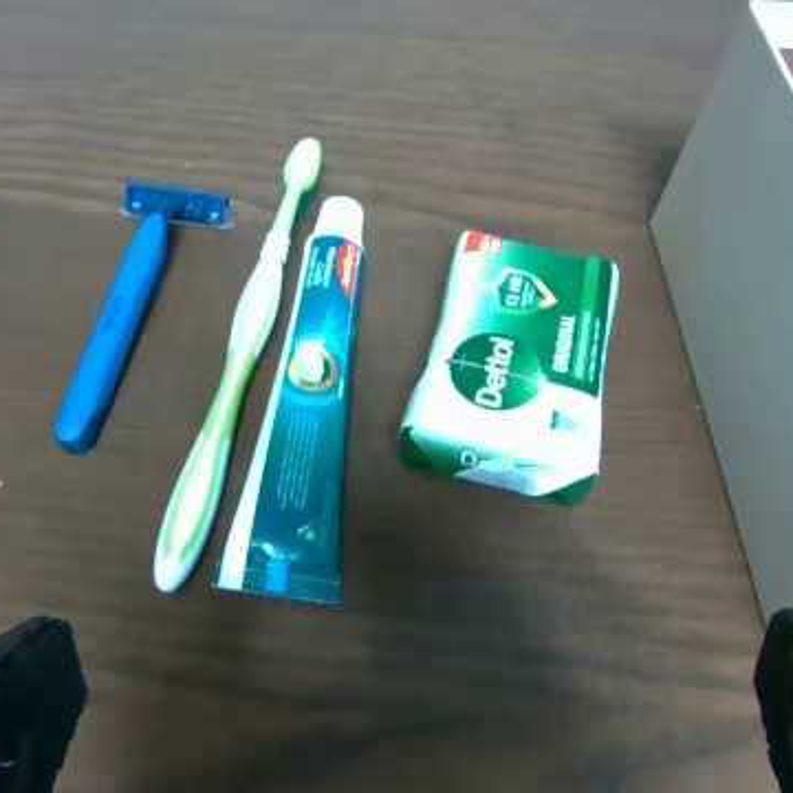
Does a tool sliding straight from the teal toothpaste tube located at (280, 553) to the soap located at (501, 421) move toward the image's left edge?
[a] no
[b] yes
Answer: a
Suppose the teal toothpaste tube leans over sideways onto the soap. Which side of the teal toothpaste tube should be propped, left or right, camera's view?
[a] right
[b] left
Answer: a
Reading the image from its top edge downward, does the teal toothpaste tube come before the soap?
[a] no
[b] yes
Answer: a
